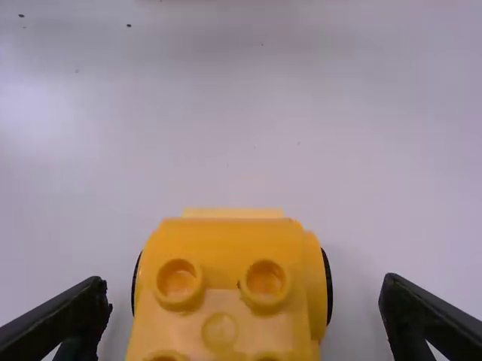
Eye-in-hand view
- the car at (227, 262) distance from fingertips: 0.03 m
